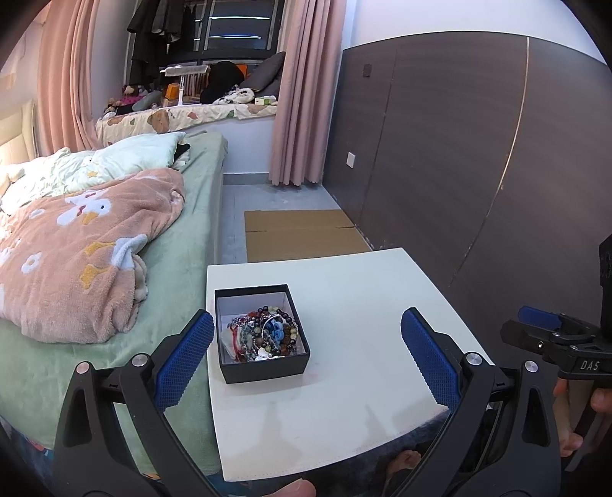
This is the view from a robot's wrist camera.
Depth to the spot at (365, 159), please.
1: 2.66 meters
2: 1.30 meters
2: 1.30 meters
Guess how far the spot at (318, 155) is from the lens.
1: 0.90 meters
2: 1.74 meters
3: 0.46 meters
2: 1.74 meters
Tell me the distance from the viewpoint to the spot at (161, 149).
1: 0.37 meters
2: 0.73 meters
2: 0.73 meters
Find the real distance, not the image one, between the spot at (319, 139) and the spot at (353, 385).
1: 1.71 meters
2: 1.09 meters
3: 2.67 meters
1: 1.71 meters
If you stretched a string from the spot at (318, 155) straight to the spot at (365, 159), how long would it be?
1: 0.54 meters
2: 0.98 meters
1: 0.54 meters
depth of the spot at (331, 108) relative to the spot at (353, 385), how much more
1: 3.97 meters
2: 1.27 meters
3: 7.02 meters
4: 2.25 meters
2: 1.27 meters
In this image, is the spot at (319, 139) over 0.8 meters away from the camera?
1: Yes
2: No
1: Yes
